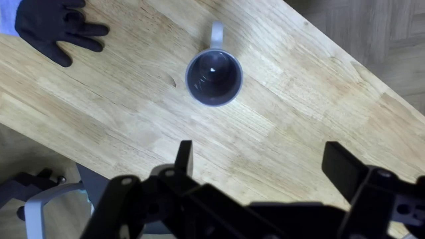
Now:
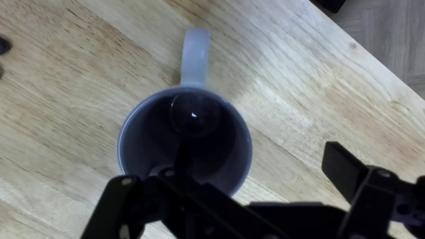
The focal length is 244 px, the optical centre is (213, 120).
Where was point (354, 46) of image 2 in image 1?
[306, 24]
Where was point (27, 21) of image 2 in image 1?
[118, 15]
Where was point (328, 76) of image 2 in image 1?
[292, 42]
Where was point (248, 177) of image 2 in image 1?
[244, 105]
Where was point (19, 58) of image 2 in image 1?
[113, 37]
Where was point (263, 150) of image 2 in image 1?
[254, 88]
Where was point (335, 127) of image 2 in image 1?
[297, 73]
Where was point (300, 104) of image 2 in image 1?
[276, 60]
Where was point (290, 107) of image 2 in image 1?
[269, 61]
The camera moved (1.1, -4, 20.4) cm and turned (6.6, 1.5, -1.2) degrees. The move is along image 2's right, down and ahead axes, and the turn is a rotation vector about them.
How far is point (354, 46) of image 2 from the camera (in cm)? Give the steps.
Match in image 1: (306, 24)
Lens distortion: small
Without the rotation = (306, 24) rotated by (-6.6, -1.5, 1.2) degrees = (297, 58)
Disparity in x = 297 − 354 = -57 px
Pixels from centre = 297 − 213 = 84 px
Depth = (focal length × move right − pixels from centre × move ahead) ÷ disparity = (244 × 1.1 − 84 × 20.4) ÷ (-57) = (268.4 − 1713.6) ÷ (-57) = -1445.2 ÷ (-57) = 25.4 cm
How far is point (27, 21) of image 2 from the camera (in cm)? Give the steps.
Match in image 1: (118, 15)
Lens distortion: small
Without the rotation = (118, 15) rotated by (-6.6, -1.5, 1.2) degrees = (117, 44)
Disparity in x = 117 − 27 = 90 px
Pixels from centre = 117 − 213 = -96 px
Depth = (focal length × move right − pixels from centre × move ahead) ÷ disparity = (244 × 1.1 − (-96) × 20.4) ÷ 90 = (268.4 − (-1958.4)) ÷ 90 = 2226.8 ÷ 90 = 24.7 cm
